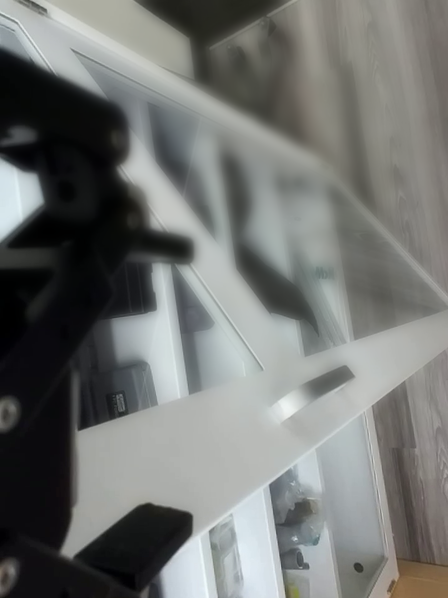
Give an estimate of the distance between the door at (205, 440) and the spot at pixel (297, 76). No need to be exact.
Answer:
159 centimetres
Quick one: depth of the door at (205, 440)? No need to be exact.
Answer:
25 centimetres
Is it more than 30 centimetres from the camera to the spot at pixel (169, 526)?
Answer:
no
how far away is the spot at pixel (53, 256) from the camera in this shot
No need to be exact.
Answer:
9 centimetres
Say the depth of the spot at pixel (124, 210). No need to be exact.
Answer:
11 centimetres
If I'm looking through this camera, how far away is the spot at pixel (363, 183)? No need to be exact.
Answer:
145 centimetres
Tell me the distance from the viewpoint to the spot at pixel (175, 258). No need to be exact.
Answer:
14 centimetres
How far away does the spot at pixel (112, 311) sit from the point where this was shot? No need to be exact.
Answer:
75 centimetres
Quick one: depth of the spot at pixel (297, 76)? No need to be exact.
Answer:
157 centimetres
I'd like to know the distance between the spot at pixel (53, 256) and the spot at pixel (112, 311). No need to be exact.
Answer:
67 centimetres
